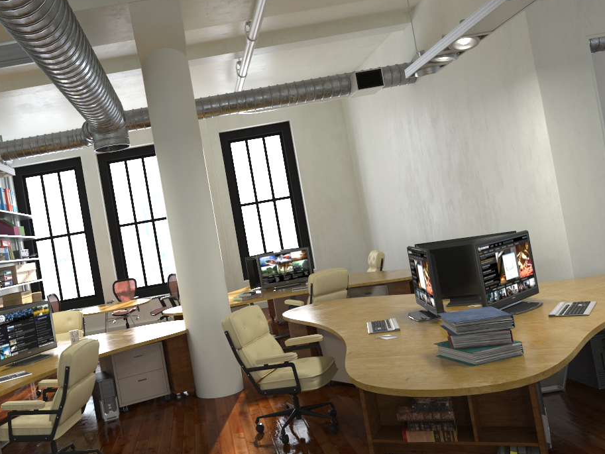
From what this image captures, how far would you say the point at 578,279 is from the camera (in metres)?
5.78

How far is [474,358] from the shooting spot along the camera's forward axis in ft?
10.9

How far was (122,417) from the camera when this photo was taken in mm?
5748

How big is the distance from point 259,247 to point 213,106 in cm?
1235

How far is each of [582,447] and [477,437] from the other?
1.11m

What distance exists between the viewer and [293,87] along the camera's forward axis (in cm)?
886

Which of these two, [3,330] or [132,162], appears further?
[132,162]

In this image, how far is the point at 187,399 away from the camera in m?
6.14

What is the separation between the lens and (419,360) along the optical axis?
358 centimetres

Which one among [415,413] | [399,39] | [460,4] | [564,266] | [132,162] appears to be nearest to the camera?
[415,413]

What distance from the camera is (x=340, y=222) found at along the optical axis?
43.2 ft

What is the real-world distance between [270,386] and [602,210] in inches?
157

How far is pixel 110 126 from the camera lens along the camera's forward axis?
24.5 feet

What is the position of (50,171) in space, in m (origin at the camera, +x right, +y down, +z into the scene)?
(-5.58, -1.25, 12.35)

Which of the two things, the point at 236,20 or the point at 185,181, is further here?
the point at 236,20

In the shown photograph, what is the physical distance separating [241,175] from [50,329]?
49.6 ft

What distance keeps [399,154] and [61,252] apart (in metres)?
11.7

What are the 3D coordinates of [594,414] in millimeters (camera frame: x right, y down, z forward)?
(1976, 1296, 4481)

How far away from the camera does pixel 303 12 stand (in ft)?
26.5

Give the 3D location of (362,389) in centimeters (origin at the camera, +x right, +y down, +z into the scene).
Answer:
(33, 91, 339)

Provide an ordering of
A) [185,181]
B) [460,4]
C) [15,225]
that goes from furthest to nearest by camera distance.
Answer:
[15,225]
[460,4]
[185,181]

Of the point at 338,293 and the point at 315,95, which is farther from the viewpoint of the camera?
the point at 315,95

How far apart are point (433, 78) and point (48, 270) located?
13.3 metres
